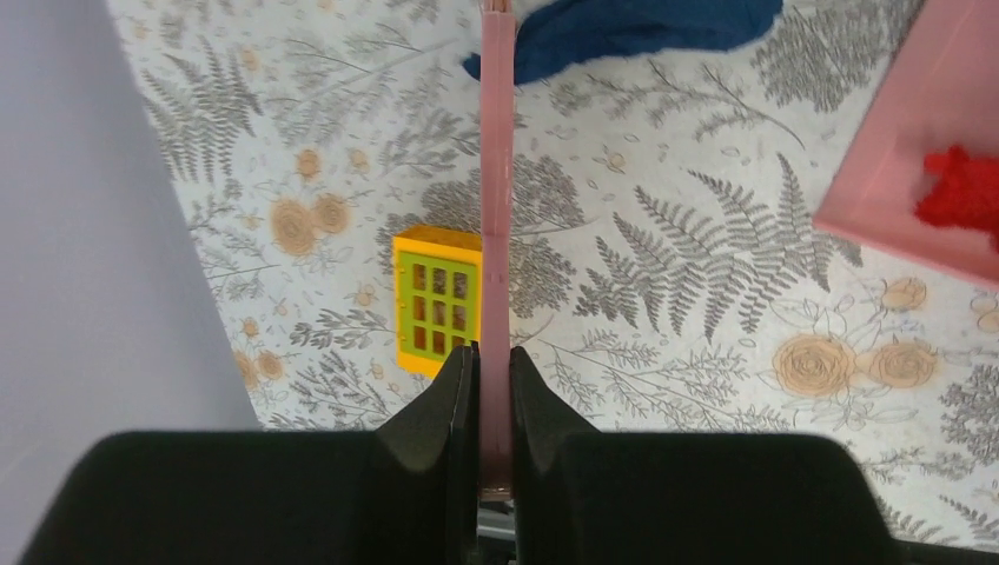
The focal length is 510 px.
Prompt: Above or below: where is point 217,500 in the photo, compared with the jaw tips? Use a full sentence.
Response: In the photo, point 217,500 is below the jaw tips.

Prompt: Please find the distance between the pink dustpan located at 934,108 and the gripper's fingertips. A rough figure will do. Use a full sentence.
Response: Right now, the pink dustpan located at 934,108 is 23 cm from the gripper tips.

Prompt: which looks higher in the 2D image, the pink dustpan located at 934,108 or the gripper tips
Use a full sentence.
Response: The pink dustpan located at 934,108 is higher in the 2D image.

